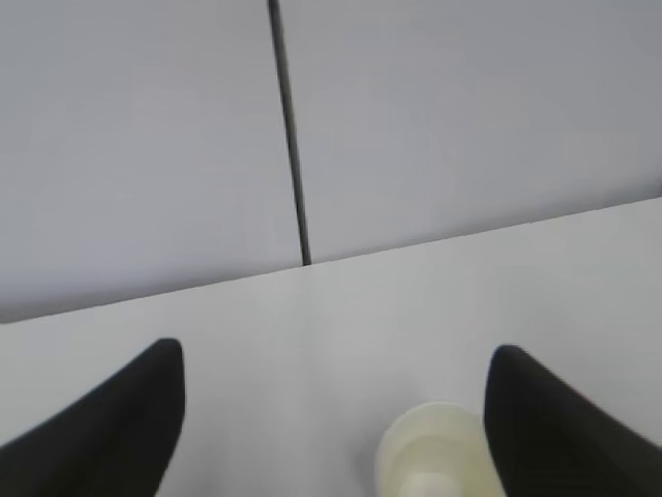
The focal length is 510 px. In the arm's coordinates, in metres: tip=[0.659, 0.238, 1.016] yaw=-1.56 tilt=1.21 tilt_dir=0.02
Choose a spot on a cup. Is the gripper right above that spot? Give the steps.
Cup: pixel (428, 456)
Going straight down, the gripper lands: below the picture
Gap right in the picture ~ 0.051 m
Gap up in the picture ~ 0.069 m
Picture right, in the arm's axes = (cos(yaw), sin(yaw)) = (cos(-1.56), sin(-1.56)) = (0.011, -1.000)
Picture up, in the arm's axes = (-sin(yaw), cos(yaw)) = (1.000, 0.011)
Move = gap right * picture right + gap up * picture up = 0.051 * (0.011, -1.000) + 0.069 * (1.000, 0.011) = (0.070, -0.050) m
New position = tip + move = (0.659, 0.238) + (0.070, -0.050) = (0.729, 0.188) m
Length of the move = sqrt(0.070**2 + (-0.050)**2) = 0.086 m
Lined up (within 0.02 m)? 0.086 >= 0.02, so no
